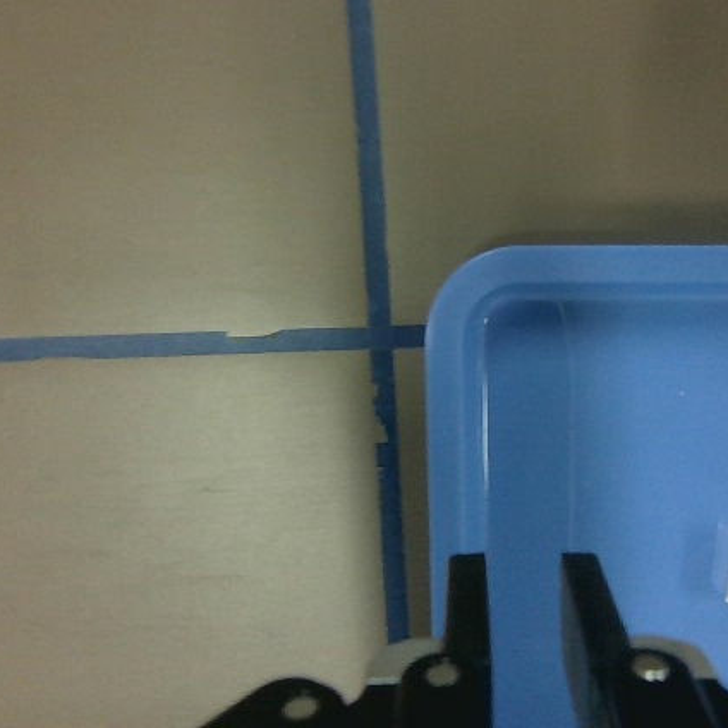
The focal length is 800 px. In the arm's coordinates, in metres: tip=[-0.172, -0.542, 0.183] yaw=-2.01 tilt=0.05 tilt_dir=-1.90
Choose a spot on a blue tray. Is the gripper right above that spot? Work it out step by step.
Blue tray: at (641, 406)
Spot straight below the gripper: (476, 417)
Offset right in the picture ≈ 0.072 m
Offset up in the picture ≈ -0.002 m
Picture right, in the arm's axes = (cos(yaw), sin(yaw)) = (cos(-2.01), sin(-2.01)) = (-0.425, -0.905)
Picture up, in the arm's axes = (-sin(yaw), cos(yaw)) = (0.905, -0.425)
Move = offset right × picture right + offset up × picture up = 0.072 × (-0.425, -0.905) + (-0.002) × (0.905, -0.425) = (-0.032, -0.064) m
New position = tip + move = (-0.172, -0.542) + (-0.032, -0.064) = (-0.204, -0.606) m
Distance to move = √((-0.032)² + (-0.064)²) = 0.072 m
Lined up (within 0.02 m)? 0.072 ≥ 0.02, so no
